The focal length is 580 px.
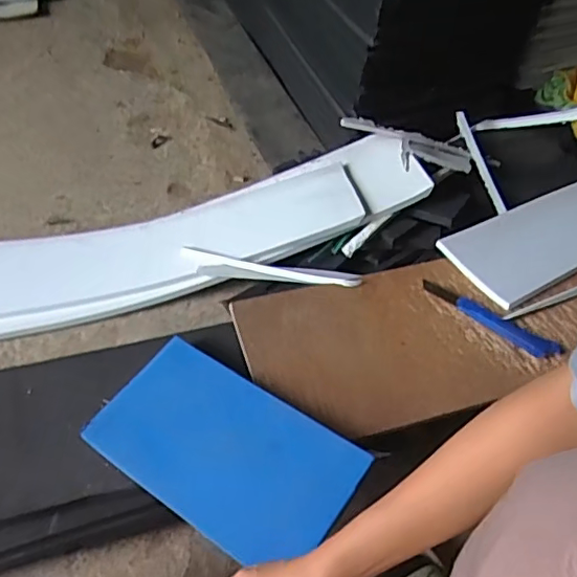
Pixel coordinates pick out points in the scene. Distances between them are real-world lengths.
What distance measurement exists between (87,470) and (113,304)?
283 mm

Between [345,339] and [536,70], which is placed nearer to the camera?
[345,339]

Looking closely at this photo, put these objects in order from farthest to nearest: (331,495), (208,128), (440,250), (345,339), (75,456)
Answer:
(208,128), (440,250), (345,339), (75,456), (331,495)

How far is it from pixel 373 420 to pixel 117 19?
1.279 meters

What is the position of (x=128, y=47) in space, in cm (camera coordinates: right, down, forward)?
(-37.1, -56.1, 139.4)

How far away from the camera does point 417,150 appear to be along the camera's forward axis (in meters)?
0.887

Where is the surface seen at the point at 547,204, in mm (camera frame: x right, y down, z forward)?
(395, -128, 866)

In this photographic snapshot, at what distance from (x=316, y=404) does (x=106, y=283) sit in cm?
38.3

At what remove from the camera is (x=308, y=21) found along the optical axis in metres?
1.008

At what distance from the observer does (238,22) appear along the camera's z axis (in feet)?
4.641

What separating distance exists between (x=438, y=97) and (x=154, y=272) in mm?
545

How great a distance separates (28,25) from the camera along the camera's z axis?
1.447 m

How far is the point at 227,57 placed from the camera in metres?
1.334

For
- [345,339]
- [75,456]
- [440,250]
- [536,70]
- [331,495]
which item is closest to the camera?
[331,495]

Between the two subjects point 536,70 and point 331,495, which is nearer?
point 331,495

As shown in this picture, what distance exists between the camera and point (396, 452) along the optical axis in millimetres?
693

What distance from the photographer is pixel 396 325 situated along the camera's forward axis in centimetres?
73.1

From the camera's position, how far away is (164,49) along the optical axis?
1358mm

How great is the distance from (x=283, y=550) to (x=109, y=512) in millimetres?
190

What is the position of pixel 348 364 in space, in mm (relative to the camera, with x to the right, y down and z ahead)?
(72, 92, 697)

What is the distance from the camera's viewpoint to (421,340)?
715 mm

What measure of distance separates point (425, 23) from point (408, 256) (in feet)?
1.083

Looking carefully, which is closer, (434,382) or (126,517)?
(126,517)
